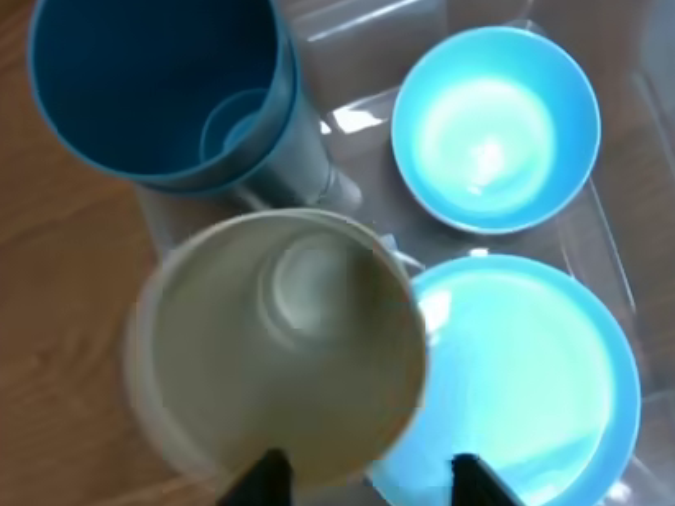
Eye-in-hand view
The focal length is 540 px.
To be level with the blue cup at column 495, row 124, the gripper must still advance 27 cm.
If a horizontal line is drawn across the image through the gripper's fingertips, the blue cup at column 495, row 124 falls above it.
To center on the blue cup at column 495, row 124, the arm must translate right.
